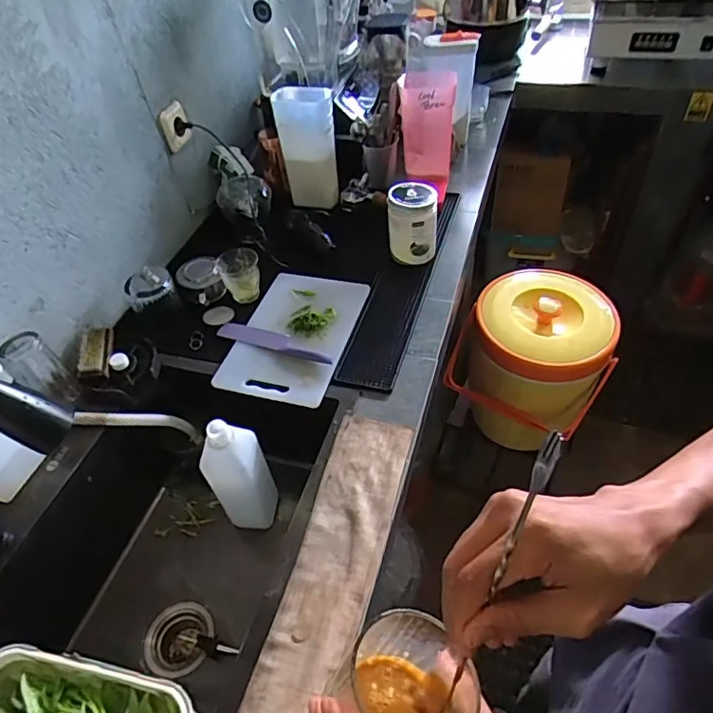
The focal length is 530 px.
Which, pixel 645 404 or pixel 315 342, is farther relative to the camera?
pixel 645 404

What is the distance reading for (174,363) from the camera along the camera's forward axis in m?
0.923

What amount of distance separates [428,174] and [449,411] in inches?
23.78

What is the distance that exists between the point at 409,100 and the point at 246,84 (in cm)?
39.9

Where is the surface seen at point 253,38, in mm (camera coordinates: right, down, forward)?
(-217, -671, 1123)

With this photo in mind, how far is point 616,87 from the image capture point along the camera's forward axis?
1.531m

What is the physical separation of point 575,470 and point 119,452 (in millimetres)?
1393

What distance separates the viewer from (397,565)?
3.846 feet

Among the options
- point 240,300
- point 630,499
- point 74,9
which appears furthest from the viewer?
point 240,300

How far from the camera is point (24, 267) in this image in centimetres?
80.3

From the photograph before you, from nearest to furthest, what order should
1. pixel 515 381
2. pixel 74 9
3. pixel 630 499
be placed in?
1. pixel 630 499
2. pixel 74 9
3. pixel 515 381

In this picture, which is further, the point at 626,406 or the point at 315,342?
the point at 626,406

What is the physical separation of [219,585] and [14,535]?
15.66 inches

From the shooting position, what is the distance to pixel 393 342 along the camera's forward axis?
0.932 metres

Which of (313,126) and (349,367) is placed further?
(313,126)

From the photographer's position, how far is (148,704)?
605 mm

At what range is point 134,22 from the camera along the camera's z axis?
0.913 meters

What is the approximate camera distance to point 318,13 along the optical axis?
1.079 metres

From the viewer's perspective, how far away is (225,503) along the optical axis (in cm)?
84.7

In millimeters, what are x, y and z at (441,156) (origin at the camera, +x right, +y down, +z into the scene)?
(192, -451, 1204)

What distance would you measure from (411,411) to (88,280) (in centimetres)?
59.3

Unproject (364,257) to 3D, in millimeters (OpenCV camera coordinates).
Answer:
(16, -194, 1043)

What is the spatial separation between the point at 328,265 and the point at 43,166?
49.0 centimetres
